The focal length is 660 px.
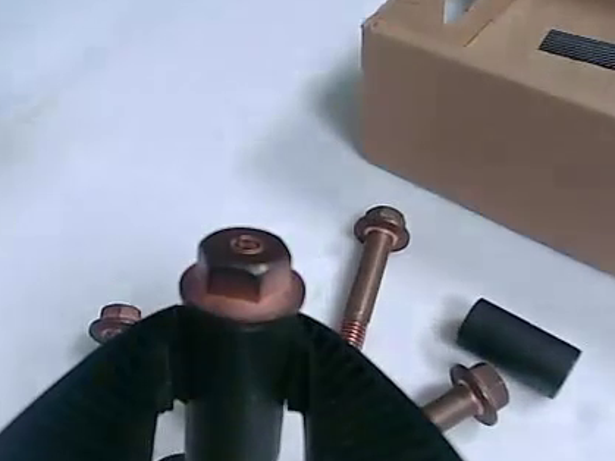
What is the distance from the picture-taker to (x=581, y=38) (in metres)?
0.325

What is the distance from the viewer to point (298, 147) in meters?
0.291

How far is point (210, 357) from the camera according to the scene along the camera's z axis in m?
0.113

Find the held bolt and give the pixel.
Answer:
(241,272)

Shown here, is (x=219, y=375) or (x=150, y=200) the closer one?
(x=219, y=375)

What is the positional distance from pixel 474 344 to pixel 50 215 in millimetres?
176

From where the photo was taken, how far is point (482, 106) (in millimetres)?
224

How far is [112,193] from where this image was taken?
279mm

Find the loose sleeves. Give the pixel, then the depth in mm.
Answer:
(518, 345), 209 mm

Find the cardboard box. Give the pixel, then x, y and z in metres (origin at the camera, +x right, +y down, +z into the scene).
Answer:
(482,132), at (0.059, -0.033, 0.232)

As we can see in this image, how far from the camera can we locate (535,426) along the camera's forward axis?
0.208 m

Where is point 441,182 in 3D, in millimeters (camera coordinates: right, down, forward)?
(52, -19, 262)

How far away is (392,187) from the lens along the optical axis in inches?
10.78

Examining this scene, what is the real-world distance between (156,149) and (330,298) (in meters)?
0.112

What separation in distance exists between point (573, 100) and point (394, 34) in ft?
0.201

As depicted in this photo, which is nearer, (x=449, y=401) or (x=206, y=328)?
(x=206, y=328)

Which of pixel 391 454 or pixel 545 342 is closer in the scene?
pixel 391 454

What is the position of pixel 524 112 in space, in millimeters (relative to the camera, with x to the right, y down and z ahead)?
(69, -37, 216)

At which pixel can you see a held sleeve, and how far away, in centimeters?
(232, 404), 11.7 centimeters

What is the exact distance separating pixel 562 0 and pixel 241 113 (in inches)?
6.90

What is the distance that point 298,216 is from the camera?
266 millimetres
